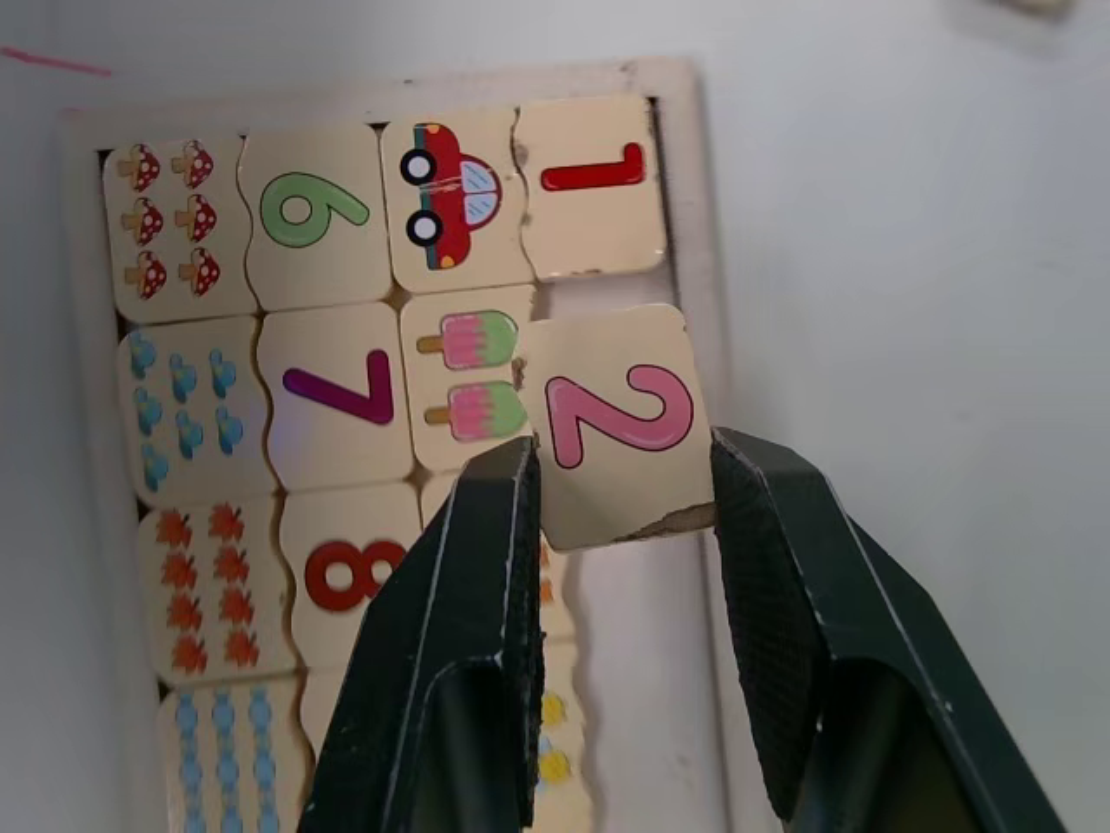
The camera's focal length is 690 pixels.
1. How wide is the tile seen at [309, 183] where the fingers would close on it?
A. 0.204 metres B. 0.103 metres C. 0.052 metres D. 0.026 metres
D
